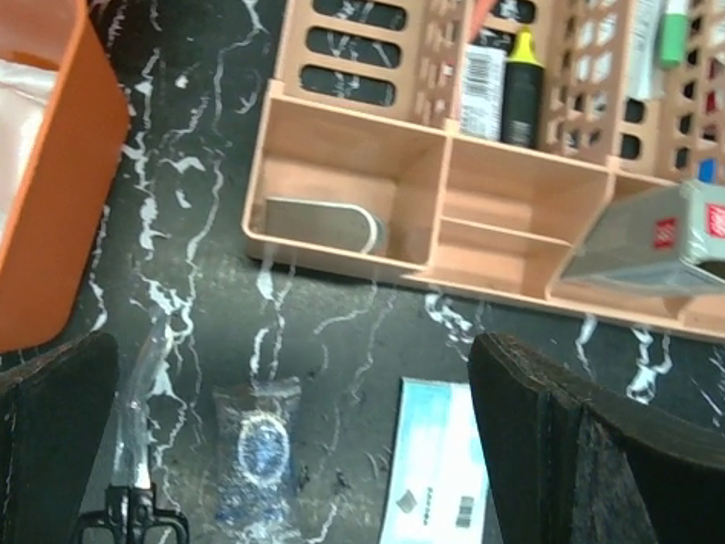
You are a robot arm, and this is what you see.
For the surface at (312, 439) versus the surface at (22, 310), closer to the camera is the surface at (22, 310).
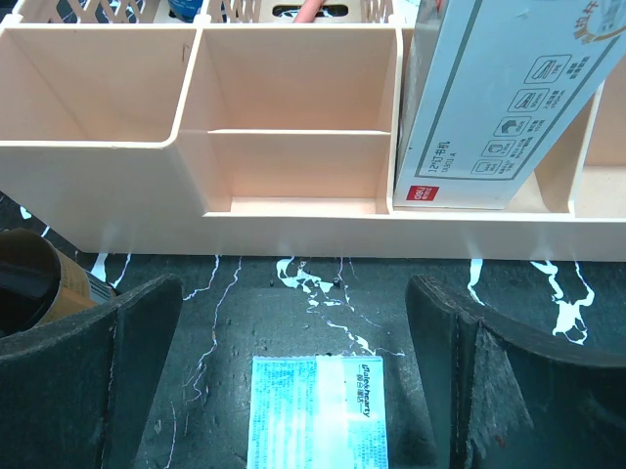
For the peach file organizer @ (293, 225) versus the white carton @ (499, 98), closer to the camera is the white carton.
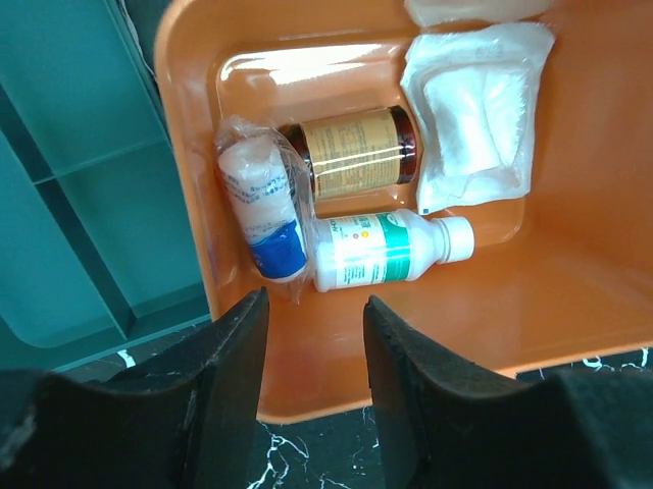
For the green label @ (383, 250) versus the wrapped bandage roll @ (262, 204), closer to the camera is the wrapped bandage roll.
